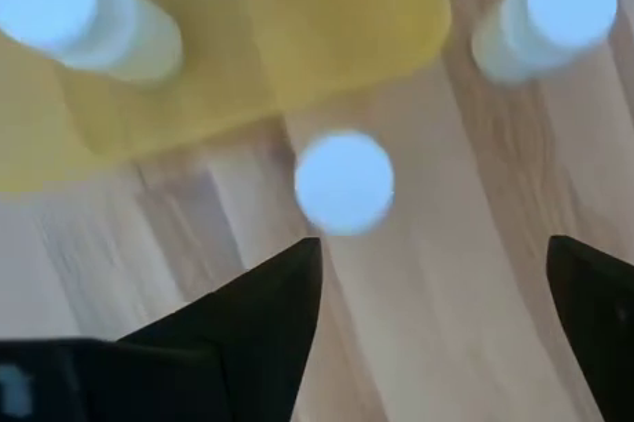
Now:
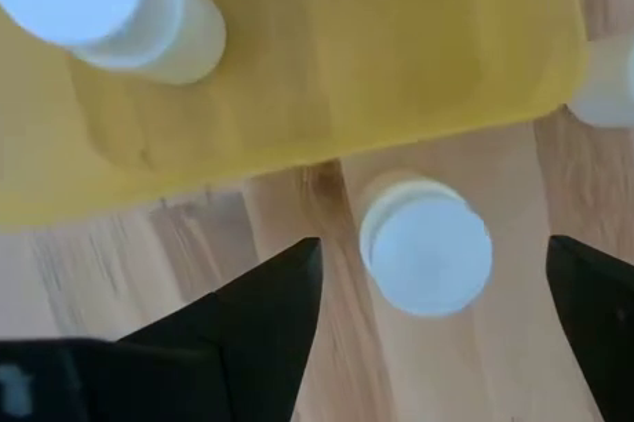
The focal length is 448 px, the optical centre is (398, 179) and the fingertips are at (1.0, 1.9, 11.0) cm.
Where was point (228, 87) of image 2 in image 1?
[189, 85]
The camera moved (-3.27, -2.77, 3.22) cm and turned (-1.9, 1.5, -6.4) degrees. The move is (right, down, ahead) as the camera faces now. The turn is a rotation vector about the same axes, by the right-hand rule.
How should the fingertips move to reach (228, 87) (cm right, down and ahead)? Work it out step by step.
Same point in image 1: (189, 85)
Lens distortion: small
Corrected for the turn = (189, 85) rotated by (1.9, -1.5, 6.4) degrees = (186, 44)
Disparity in y = 44 - 87 = -43 px
Pixels from centre = 44 - 179 = -135 px
Depth = (focal length · move down - pixels from centre · move ahead) / disparity = (448 · (-2.77) - (-135) · 3.22) / (-43) = (-1240.96 - (-434.7)) / (-43) = -806.26 / (-43) = 18.8 cm
Right of the camera = (x - centre x) · depth / focal length = (228 - 398) · 18.8 / 448 = -7.1 cm
Down from the camera = (y - centre y) · depth / focal length = (87 - 179) · 18.8 / 448 = -3.9 cm
Offset = (right, down, depth) - fingertips = (-7.1, -3.9, 18.8) - (1.0, 1.9, 11.0) = (-8.1, -5.8, 7.8) cm
Would closing now pinch that exact spot? no
